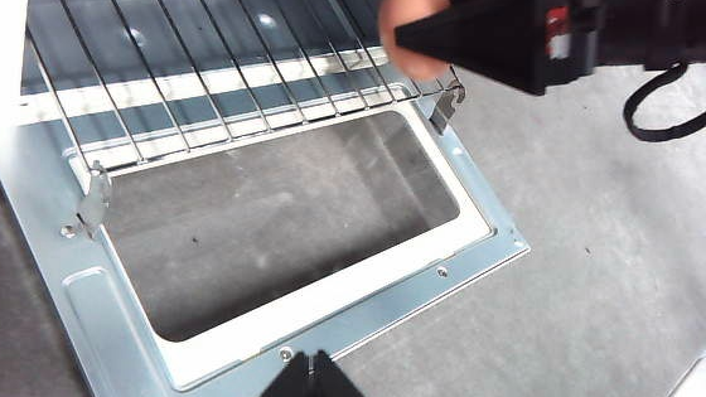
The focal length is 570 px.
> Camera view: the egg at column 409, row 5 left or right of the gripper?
right
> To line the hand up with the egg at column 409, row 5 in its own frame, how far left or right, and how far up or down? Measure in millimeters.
right by 51, then up by 75
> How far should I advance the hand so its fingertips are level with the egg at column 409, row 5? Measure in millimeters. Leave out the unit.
224
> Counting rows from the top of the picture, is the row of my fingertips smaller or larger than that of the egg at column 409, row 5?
larger
